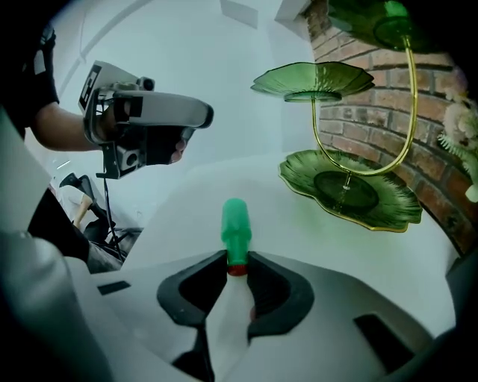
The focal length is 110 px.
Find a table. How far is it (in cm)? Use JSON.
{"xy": [187, 201], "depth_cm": 23.8}
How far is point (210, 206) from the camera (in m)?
0.211
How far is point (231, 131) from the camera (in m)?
0.544
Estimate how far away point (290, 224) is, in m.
0.147
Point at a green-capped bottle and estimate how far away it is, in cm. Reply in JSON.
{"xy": [235, 224], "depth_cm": 12.4}
